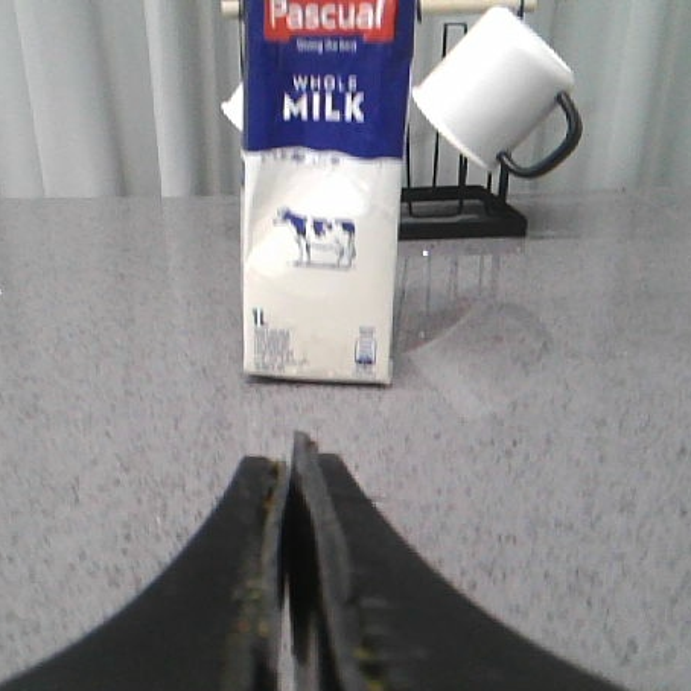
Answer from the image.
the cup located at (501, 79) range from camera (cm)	53
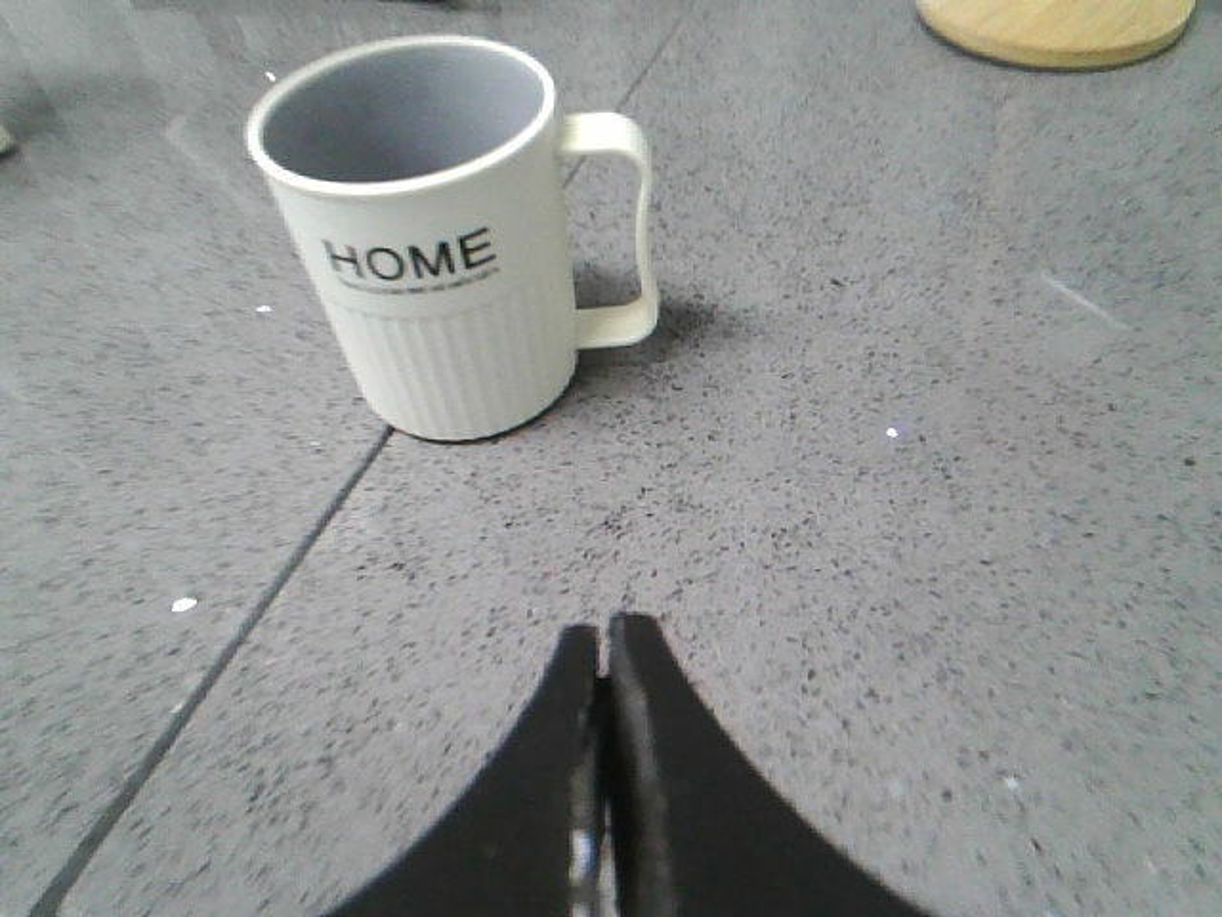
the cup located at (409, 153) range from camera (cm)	29
